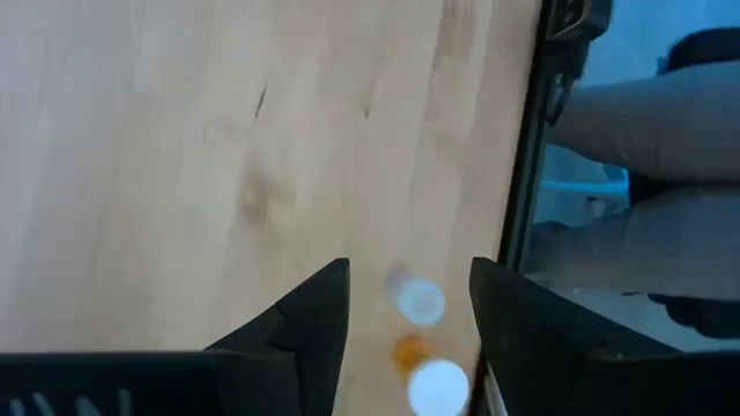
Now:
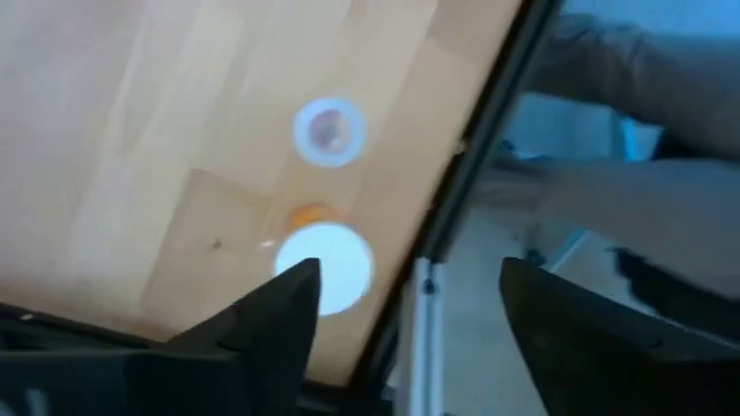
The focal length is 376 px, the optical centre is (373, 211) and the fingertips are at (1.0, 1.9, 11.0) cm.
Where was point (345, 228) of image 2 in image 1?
[446, 362]
